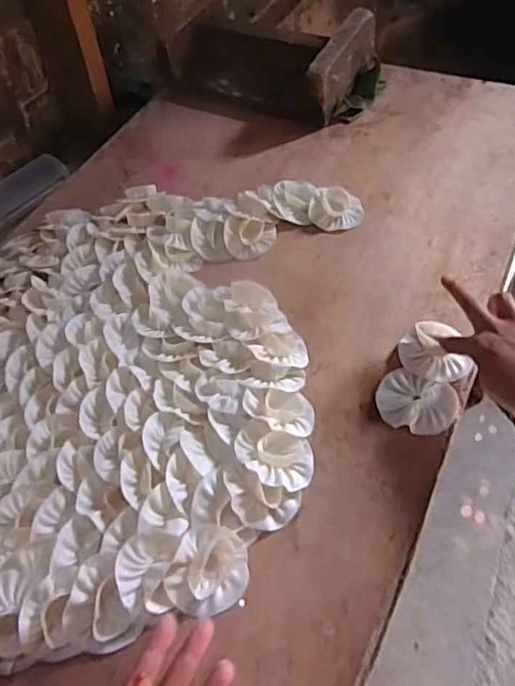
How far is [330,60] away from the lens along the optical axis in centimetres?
82.7

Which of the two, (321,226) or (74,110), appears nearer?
(321,226)

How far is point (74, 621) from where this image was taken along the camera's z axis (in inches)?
20.49

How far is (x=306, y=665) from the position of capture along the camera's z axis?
0.502 metres

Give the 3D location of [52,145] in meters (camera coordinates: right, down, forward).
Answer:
(-0.383, -0.373, 1.065)

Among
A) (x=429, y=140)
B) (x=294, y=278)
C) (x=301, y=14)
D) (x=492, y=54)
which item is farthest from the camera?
(x=492, y=54)

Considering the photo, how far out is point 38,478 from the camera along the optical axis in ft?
1.914

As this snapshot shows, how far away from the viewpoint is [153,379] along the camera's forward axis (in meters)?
0.638

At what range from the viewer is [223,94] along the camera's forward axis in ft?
3.131

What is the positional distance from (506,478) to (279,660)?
1.186 metres

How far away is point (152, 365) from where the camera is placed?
65.3 centimetres

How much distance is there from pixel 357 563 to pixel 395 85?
753 millimetres

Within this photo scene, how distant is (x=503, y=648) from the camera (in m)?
1.331

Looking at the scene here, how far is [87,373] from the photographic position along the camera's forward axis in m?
0.647

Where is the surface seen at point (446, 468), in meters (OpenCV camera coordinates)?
(0.492, 0.317, 1.559)

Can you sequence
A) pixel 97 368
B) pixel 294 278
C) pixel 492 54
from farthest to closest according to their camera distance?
1. pixel 492 54
2. pixel 294 278
3. pixel 97 368

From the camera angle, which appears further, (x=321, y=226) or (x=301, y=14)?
(x=301, y=14)

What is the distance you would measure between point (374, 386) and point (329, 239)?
0.227 m

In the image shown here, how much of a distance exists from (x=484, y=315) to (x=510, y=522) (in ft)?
3.528

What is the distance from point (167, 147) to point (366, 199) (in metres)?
0.342

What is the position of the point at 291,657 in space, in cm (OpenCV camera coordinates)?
(2.8, 25.2, 50.8)

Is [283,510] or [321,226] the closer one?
[283,510]

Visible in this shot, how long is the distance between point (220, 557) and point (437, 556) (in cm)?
104.1
